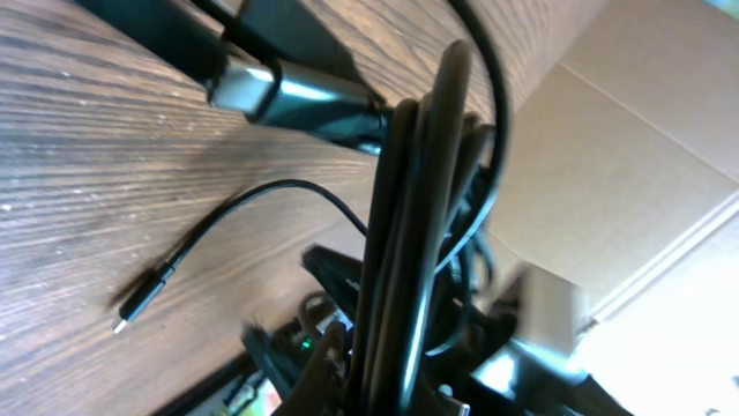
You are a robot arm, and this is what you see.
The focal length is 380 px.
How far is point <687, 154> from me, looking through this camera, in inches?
29.2 in.
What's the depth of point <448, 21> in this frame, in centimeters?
24.2 cm.
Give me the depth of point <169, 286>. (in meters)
0.200 m.
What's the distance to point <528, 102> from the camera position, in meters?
0.842 m.
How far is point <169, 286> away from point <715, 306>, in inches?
39.6 in.
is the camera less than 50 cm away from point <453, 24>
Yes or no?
Yes.
